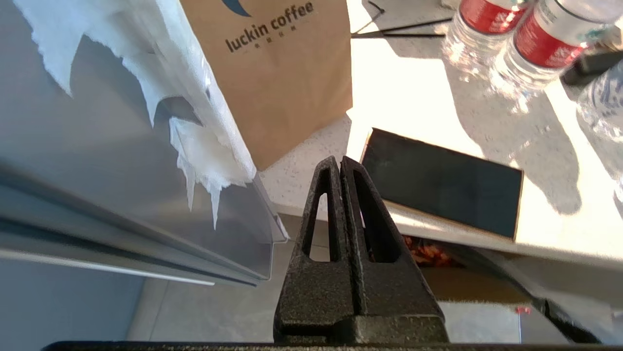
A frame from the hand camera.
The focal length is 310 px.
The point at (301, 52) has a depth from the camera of 0.253 m.
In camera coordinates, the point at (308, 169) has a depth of 0.345 m.
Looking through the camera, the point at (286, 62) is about 0.250 m away.
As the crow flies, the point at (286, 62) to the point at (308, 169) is 0.128 m.
